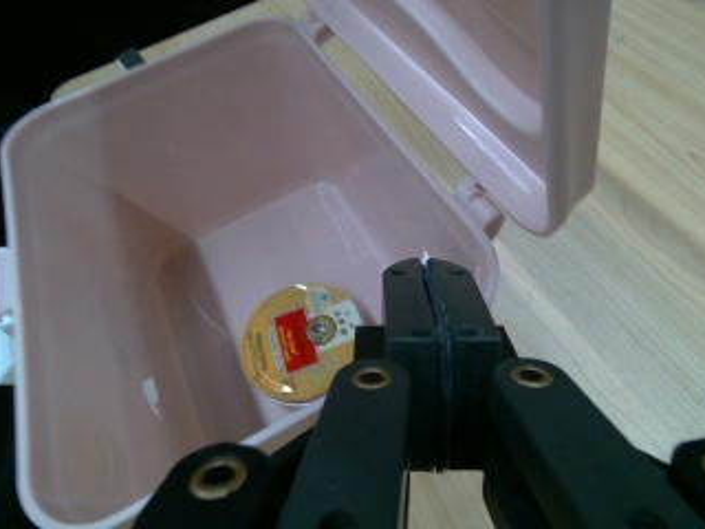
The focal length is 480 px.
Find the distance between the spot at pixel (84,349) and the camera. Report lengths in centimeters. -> Approximately 20.8 cm.
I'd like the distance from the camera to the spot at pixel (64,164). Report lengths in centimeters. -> 26.3 cm, roughly.
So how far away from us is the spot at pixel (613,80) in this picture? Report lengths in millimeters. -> I'd estimate 361 mm.
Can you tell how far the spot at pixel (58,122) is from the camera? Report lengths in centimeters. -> Somewhere near 25.3 cm.
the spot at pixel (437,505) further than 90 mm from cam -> Yes.
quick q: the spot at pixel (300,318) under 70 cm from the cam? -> Yes.
